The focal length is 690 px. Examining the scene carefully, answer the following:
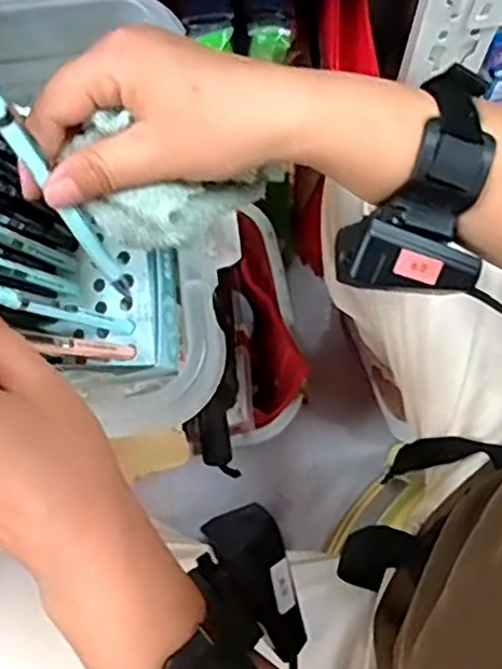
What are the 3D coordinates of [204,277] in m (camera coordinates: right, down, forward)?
(-0.028, -0.034, 0.430)

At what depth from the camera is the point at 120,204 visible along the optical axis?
0.329m

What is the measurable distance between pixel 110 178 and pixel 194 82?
2.24 inches

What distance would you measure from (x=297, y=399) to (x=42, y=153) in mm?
458

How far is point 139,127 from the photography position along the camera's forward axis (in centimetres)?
30.4

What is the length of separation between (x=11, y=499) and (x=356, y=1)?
1.991 ft

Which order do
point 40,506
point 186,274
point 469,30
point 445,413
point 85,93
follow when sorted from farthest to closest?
1. point 469,30
2. point 445,413
3. point 186,274
4. point 85,93
5. point 40,506

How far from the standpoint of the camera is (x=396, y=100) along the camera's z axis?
31.3 centimetres

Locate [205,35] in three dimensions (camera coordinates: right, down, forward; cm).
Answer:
(-4.6, -30.5, 72.0)

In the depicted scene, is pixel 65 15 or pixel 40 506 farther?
pixel 65 15

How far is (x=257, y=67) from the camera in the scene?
0.990 feet

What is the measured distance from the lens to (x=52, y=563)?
0.253 m

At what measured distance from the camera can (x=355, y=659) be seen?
0.476 m

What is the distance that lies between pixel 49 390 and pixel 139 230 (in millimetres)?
102

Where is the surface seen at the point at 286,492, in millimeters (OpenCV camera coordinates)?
(49, 216, 931)

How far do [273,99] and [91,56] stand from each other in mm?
78

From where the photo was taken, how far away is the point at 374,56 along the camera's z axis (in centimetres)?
72.8

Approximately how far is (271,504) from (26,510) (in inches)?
28.01

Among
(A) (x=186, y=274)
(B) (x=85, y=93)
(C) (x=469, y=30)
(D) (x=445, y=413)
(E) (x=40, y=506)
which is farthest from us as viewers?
(C) (x=469, y=30)

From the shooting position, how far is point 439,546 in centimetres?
41.7

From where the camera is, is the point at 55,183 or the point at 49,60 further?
the point at 49,60

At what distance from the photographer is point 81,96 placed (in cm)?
30.4

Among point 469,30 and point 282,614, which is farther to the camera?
point 469,30
